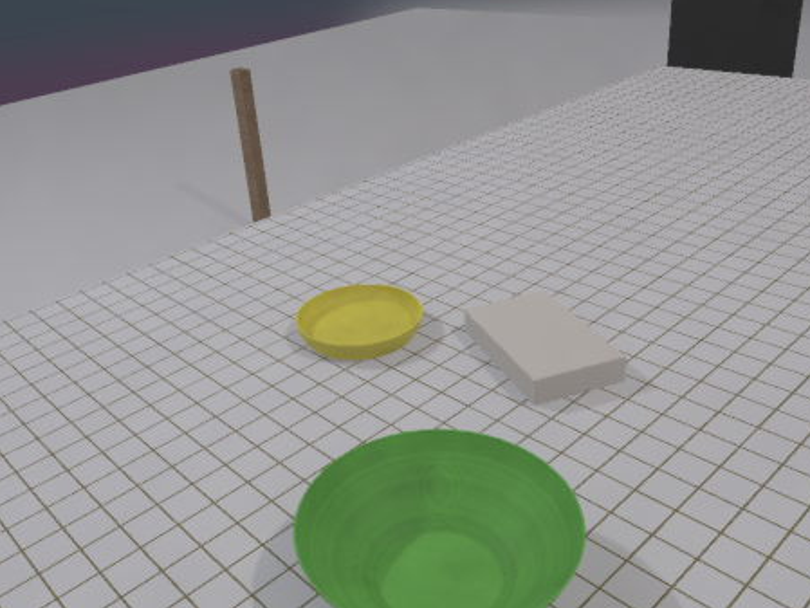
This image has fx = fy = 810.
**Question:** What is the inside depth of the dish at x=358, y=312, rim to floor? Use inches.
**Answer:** 0.5

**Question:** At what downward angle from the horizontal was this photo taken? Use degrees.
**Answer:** 28

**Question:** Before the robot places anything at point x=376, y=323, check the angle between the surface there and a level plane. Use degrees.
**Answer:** 0

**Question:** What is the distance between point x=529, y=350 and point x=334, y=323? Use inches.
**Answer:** 6.1

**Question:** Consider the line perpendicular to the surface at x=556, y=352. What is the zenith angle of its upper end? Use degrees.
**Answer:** 0

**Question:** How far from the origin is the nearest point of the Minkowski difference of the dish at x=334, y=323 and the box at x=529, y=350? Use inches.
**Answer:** 1.2

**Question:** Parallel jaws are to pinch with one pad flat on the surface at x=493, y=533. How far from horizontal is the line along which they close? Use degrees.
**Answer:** 52

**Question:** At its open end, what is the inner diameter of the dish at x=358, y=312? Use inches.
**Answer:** 3.6

